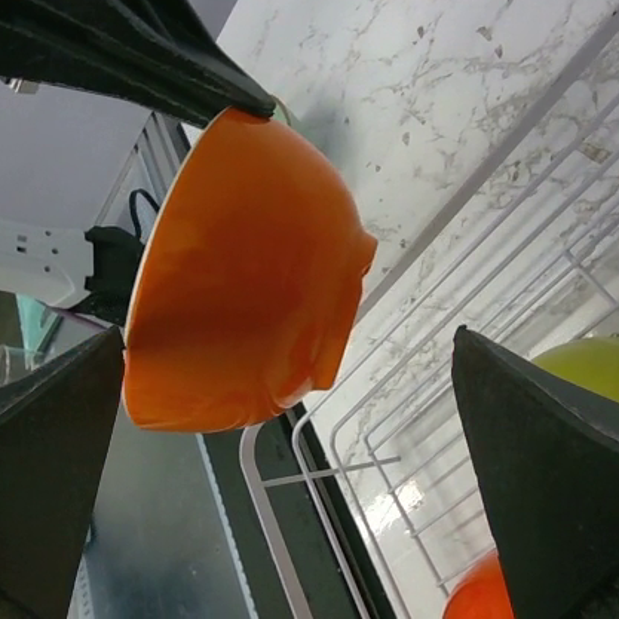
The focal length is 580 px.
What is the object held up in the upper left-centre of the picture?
An orange bowl
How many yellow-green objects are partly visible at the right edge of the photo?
Just one
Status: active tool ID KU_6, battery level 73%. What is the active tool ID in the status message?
The active tool ID is KU_6.
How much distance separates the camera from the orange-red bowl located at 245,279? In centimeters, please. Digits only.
15.5
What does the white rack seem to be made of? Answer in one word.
Metal
